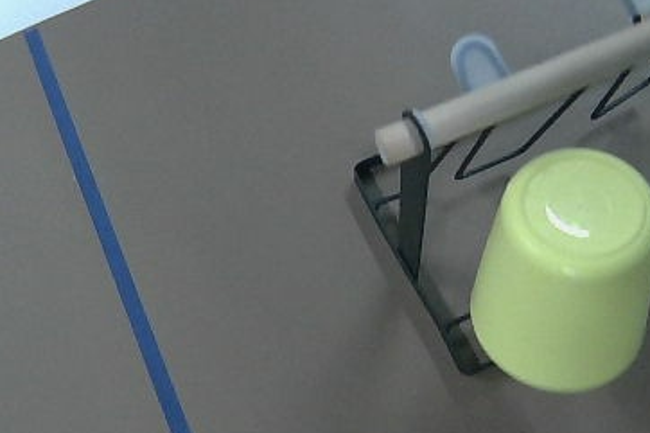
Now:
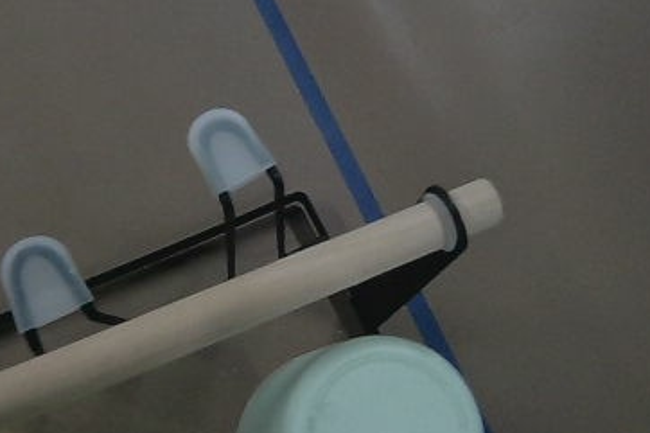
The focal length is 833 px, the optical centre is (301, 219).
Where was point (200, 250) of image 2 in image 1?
hidden
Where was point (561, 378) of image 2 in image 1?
out of view
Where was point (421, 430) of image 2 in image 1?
out of view
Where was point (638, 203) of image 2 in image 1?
out of view
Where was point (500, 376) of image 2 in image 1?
out of view
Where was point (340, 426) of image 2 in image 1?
out of view
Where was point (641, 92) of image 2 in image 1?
out of view
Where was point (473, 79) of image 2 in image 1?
out of view
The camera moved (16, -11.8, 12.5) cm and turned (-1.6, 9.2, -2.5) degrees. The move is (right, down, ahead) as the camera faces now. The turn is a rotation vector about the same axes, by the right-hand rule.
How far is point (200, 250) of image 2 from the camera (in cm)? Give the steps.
Match in image 1: hidden, so can't triangulate
Depth by eye ≈ 40.4 cm
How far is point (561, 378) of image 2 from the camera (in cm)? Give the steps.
Match in image 1: out of view, so can't triangulate
Depth by eye ≈ 40.1 cm
